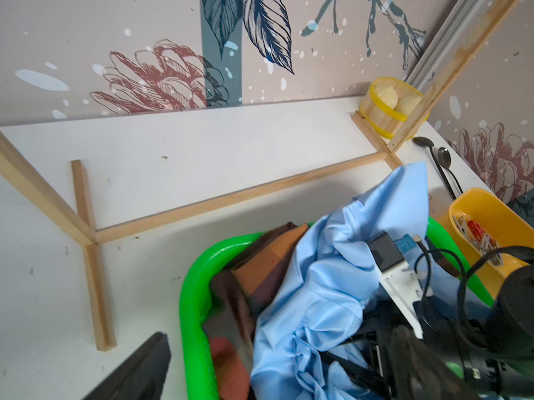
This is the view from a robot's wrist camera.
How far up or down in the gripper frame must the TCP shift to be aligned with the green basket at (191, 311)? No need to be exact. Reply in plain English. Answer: In the gripper's own frame, the vertical correction needed to align with the green basket at (191, 311) is 12 cm down.
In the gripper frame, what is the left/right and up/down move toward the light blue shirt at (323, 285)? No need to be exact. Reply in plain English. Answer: The in-plane displacement from the gripper axis to the light blue shirt at (323, 285) amounts to 5 cm to the right and 8 cm down.
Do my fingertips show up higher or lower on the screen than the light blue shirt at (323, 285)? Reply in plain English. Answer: In the frame, the fingertips appear lower than the light blue shirt at (323, 285).
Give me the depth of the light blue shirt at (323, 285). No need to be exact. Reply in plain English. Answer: Measured from the camera, the light blue shirt at (323, 285) is 23 cm away.
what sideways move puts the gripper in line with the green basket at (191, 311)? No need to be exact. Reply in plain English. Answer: Laterally, the green basket at (191, 311) lies away from the gripper tips by 9 cm to the left.
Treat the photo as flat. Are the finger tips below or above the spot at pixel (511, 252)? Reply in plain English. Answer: The finger tips appear below the spot at pixel (511, 252) in the photo.
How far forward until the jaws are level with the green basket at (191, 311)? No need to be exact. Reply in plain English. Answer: The green basket at (191, 311) lies ahead of the gripper tips, along the gripper axis, by 11 cm.
